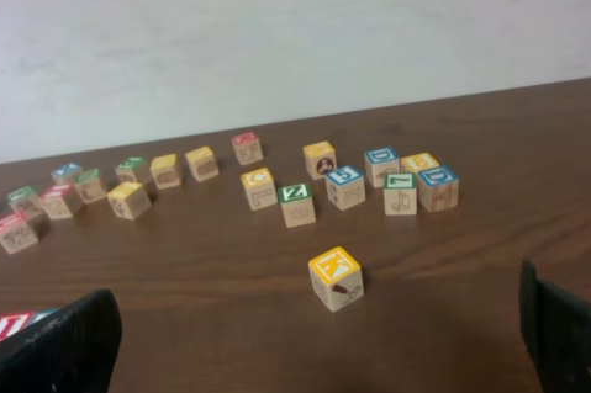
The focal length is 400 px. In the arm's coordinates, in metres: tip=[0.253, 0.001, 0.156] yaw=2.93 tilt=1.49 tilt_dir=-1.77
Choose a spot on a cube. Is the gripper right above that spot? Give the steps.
Cube: pixel (296, 202)
Spot straight below the gripper: below the image
Offset right in the image ≈ -0.039 m
Offset up in the image ≈ 0.256 m
Image right, in the arm's axes = (cos(yaw), sin(yaw)) = (cos(2.93), sin(2.93)) = (-0.978, 0.210)
Image up, in the arm's axes = (-sin(yaw), cos(yaw)) = (-0.210, -0.978)
Move = offset right × image right + offset up × image up = -0.039 × (-0.978, 0.210) + 0.256 × (-0.210, -0.978) = (-0.016, -0.259) m
New position = tip + move = (0.253, 0.001) + (-0.016, -0.259) = (0.237, -0.258) m
Distance to move = √((-0.016)² + (-0.259)²) = 0.259 m
Lined up (within 0.02 m)? 0.259 ≥ 0.02, so no
